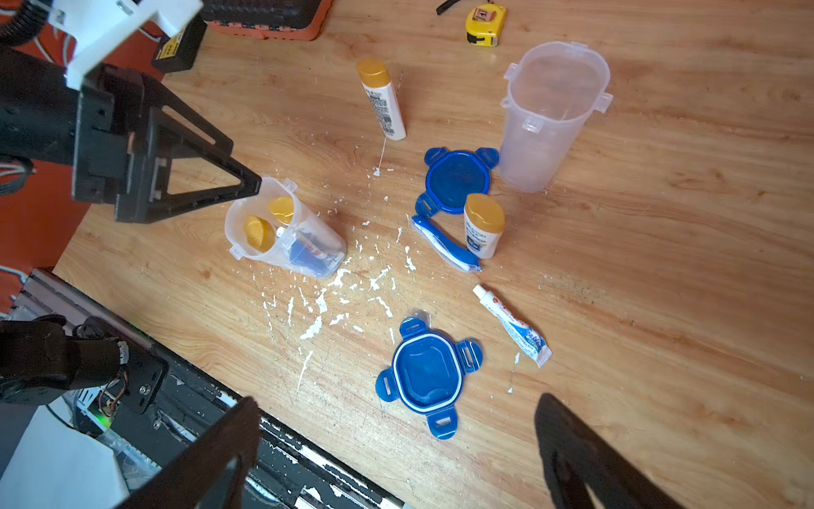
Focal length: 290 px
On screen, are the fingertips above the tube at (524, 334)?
no
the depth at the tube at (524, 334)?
about 315 mm
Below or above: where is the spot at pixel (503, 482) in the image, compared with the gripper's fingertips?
below
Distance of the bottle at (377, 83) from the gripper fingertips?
about 336 mm
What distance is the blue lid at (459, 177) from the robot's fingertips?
about 338 mm
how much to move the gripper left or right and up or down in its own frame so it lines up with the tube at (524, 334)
137 mm right, then 132 mm down
